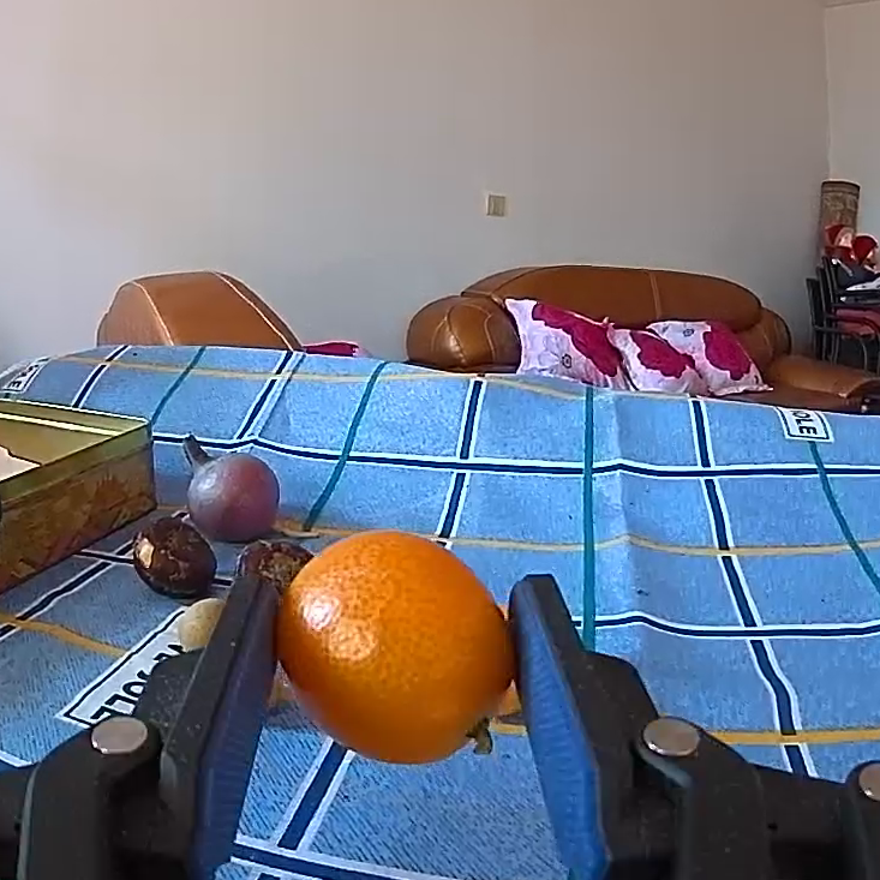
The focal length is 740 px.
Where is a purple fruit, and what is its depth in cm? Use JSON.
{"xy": [235, 490], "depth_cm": 37.4}
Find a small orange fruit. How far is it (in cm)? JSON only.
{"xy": [395, 647], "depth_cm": 10.4}
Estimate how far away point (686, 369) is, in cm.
268.6
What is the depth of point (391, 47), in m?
2.747
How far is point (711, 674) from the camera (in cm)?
25.7
